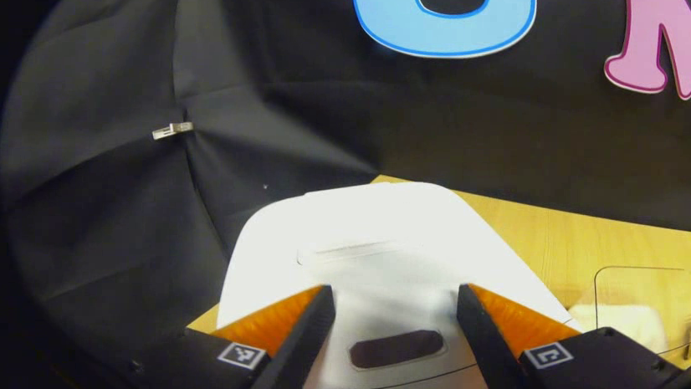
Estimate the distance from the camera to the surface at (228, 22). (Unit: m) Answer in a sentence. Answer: It's roughly 0.482 m from the lens.
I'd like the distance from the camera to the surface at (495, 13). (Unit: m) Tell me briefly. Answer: 0.243 m, roughly.
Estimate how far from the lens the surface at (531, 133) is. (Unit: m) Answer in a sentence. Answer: The depth is 0.353 m.
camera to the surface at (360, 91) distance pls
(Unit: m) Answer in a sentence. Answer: It's 0.473 m away.
